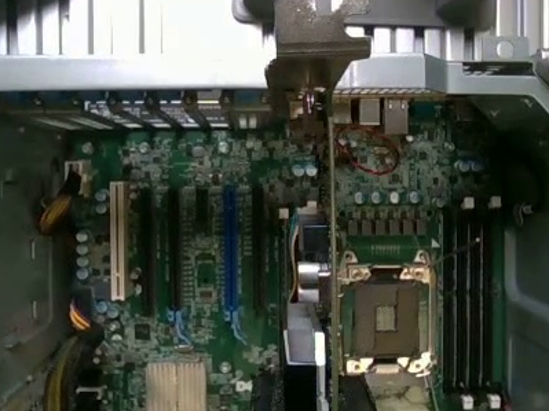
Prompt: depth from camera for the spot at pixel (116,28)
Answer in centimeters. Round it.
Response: Maybe 41 cm.

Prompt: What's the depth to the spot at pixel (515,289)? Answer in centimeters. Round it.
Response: It's 41 cm away.

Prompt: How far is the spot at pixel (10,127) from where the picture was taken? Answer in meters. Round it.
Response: 0.31 m from the camera.

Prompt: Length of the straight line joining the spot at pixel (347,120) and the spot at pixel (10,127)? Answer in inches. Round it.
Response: Straight line: 9 in.

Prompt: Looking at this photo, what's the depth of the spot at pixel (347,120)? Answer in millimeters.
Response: I'd say 390 mm.

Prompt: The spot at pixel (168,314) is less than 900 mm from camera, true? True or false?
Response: true

